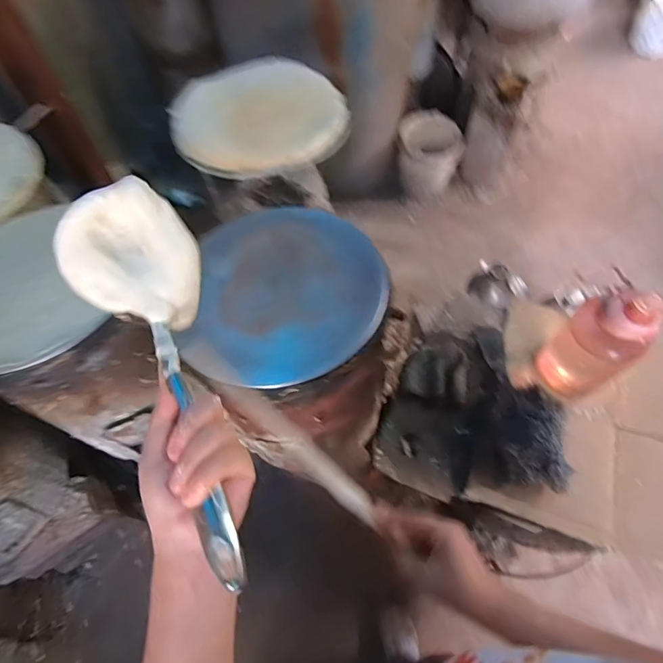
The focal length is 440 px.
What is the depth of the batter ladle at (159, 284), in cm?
36.0
